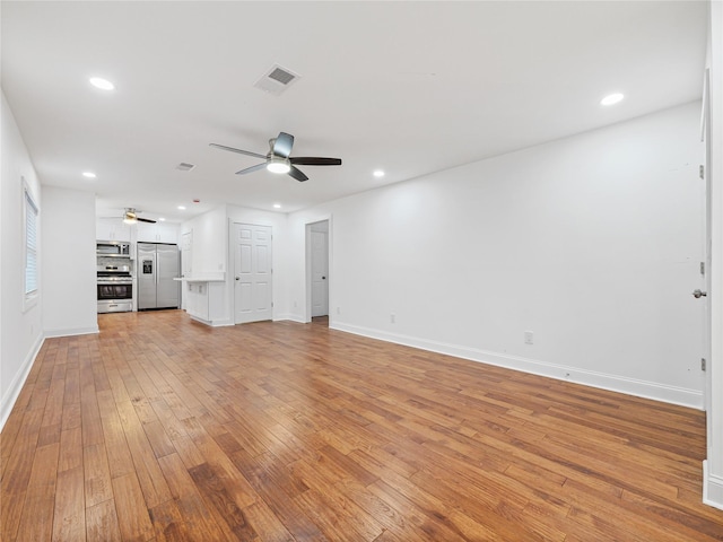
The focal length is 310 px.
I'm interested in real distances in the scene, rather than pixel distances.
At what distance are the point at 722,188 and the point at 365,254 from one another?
4.24 metres

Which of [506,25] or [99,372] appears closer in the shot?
[506,25]

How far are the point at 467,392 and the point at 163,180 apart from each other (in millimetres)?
5141

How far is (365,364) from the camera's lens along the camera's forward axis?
3.73 metres

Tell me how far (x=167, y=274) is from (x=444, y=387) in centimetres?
879

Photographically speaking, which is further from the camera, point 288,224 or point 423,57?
point 288,224

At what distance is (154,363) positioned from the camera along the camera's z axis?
12.4ft

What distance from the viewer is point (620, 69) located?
2.14m

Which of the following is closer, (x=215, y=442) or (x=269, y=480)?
(x=269, y=480)

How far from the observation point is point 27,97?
97.3 inches

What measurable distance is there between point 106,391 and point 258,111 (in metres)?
2.95

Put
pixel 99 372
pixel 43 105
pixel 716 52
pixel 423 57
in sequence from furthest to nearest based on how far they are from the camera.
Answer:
pixel 99 372
pixel 43 105
pixel 423 57
pixel 716 52

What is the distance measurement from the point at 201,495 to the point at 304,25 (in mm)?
2573

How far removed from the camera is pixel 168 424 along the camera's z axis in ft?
7.42

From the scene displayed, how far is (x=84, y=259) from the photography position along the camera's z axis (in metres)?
5.48

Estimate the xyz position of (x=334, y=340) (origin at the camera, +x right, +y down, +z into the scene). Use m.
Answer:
(-0.43, 1.13, 5.00)

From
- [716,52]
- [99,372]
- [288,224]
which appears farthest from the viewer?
[288,224]

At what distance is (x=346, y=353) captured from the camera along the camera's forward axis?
4.18m

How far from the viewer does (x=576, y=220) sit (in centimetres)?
311

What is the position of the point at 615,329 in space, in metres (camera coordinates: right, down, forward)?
(2.39, 0.55, 2.88)

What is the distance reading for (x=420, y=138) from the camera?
3.24 metres

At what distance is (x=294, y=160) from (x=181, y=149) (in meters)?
1.43

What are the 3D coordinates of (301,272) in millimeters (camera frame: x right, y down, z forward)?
(-1349, 38, 6840)
